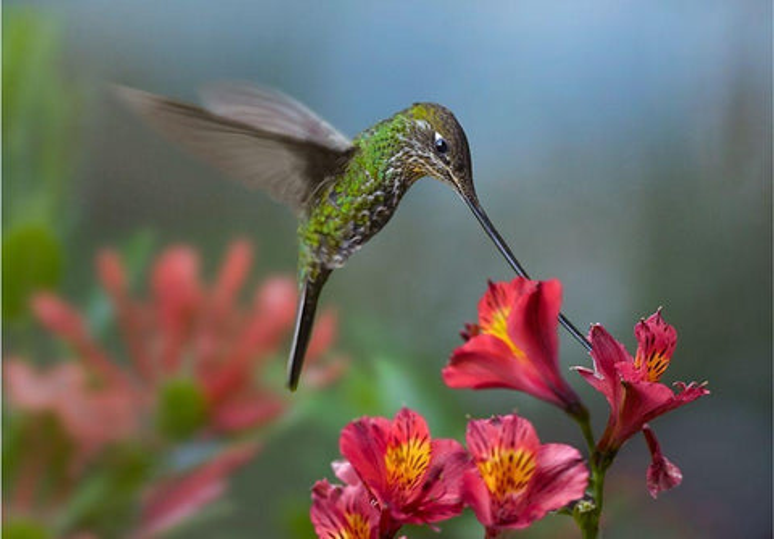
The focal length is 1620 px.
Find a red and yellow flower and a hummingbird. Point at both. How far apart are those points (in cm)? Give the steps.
Red and yellow flower: pixel (636, 380), depth: about 47.5 cm
Hummingbird: pixel (323, 173), depth: about 61.6 cm
Gap across the image: about 11.9 cm
Depth gap = 61.6 - 47.5 = 14.1 cm
Straight-line distance = sqrt(gap across the image^2 + depth gap^2) = sqrt(11.9^2 + 14.1^2) = 18.5 cm
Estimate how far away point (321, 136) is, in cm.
61.9
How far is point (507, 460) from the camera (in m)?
0.481
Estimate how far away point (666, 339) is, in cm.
50.6
